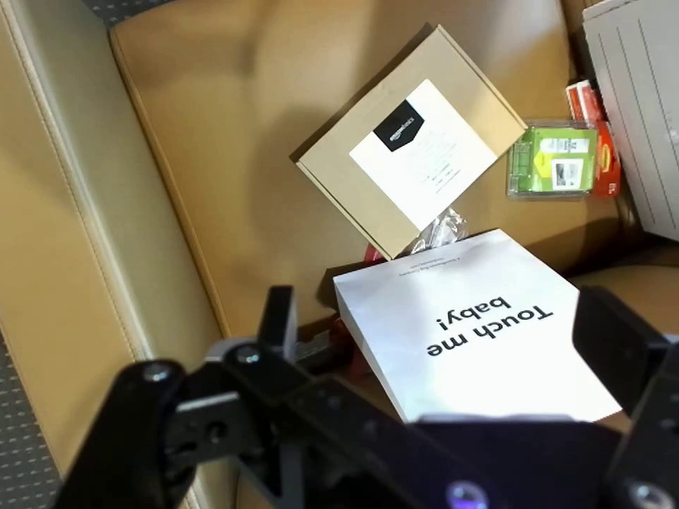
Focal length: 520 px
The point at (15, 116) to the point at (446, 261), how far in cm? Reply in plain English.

The direct distance between the point at (15, 116) and the point at (446, 261) works out to 46.1 centimetres.

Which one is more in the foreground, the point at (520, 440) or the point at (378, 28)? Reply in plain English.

Of the point at (520, 440) and the point at (378, 28), the shallower in depth is the point at (520, 440).

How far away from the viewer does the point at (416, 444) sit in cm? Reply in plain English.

The camera is separated from the point at (416, 444) by 8.0 centimetres.

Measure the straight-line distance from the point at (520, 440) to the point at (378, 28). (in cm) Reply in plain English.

A straight line from the point at (520, 440) to the point at (378, 28) would be 63.5 centimetres long.

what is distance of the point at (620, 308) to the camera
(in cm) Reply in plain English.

The z-distance from the camera to the point at (620, 308) is 14.0 centimetres.

